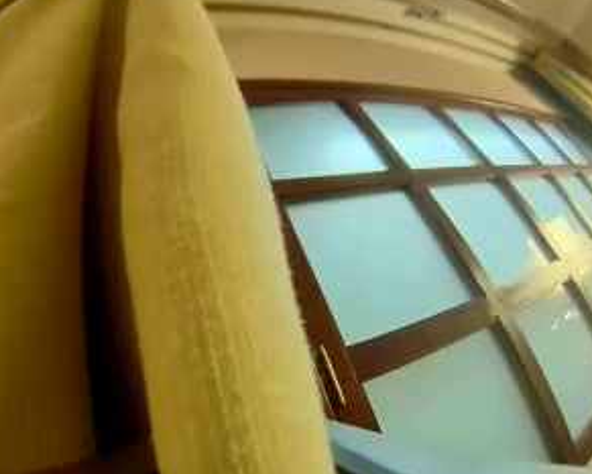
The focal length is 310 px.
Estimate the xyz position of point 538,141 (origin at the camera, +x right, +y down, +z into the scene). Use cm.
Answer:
(83.6, -33.9, 91.0)

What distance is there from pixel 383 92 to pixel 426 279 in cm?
53.2

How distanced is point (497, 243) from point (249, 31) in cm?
87.3

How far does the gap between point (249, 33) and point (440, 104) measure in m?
0.59

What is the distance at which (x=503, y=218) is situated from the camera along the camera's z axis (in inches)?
22.99

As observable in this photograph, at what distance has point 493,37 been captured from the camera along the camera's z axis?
1180 millimetres

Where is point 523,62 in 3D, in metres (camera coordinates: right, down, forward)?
(1.232, -0.954, 1.360)

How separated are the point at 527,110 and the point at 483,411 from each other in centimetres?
120.2

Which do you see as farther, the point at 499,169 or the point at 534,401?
the point at 499,169

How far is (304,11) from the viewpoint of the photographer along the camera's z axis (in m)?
0.87

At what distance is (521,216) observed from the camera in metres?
0.61

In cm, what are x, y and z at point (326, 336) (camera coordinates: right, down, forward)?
(3.7, 11.6, 34.6)

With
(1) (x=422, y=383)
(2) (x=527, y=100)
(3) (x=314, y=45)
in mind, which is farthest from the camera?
(2) (x=527, y=100)

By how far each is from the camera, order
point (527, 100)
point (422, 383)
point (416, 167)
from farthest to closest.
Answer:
point (527, 100), point (416, 167), point (422, 383)

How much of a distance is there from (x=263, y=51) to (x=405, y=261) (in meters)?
0.66

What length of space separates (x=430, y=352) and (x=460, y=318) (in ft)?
0.27

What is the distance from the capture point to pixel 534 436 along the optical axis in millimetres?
329

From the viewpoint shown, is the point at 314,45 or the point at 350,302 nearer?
the point at 350,302

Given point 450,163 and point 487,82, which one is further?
point 487,82

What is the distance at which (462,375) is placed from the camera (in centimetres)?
36.4

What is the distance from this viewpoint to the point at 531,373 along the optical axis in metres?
0.38

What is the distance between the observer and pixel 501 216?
1.922ft

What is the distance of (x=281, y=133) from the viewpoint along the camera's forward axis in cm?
56.2
